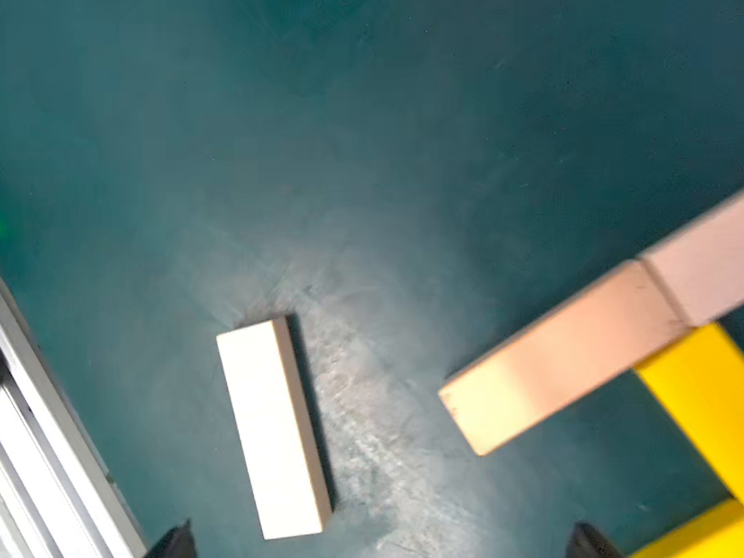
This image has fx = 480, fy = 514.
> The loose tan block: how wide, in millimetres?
Roughly 34mm
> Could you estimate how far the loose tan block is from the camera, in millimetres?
Roughly 218mm
